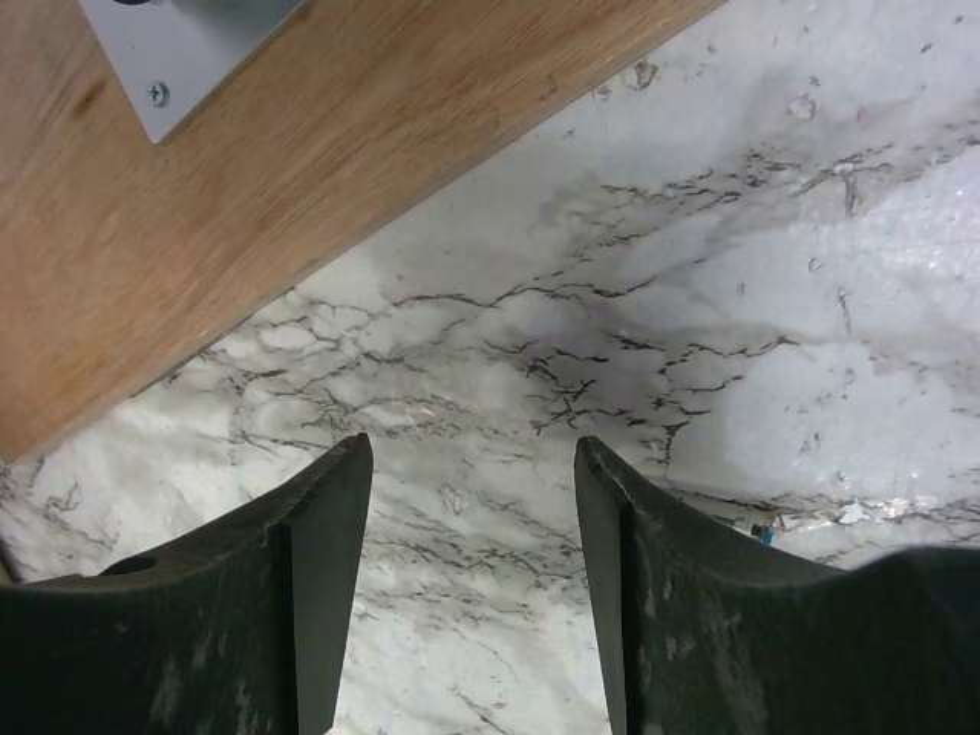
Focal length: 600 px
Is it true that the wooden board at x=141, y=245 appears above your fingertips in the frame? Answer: Yes
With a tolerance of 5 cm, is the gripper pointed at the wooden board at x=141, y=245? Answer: No
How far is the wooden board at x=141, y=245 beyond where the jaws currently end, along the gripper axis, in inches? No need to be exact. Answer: 4
